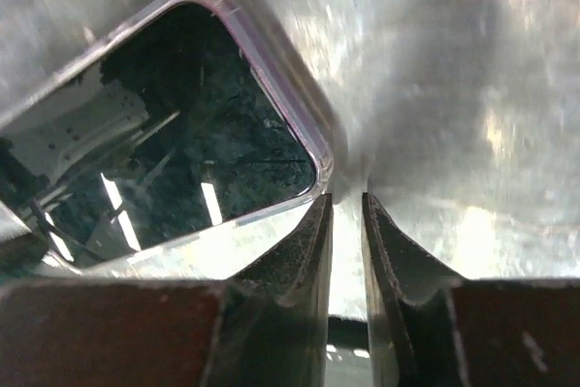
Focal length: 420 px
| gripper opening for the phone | 7.6cm |
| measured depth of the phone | 14.9cm |
